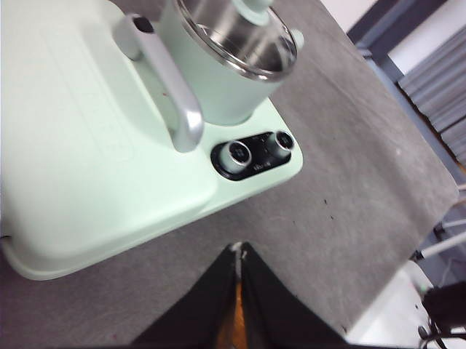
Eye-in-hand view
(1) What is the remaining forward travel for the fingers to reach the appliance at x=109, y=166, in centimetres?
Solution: 13.7
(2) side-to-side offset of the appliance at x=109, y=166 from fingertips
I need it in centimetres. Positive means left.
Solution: 10.0
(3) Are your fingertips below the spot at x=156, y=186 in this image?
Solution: yes
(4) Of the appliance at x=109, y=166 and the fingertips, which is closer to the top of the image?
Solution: the appliance at x=109, y=166
